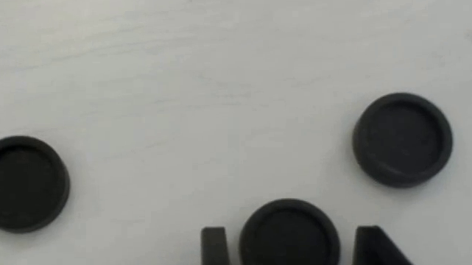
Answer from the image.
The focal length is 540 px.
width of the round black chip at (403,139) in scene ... 3.0 cm
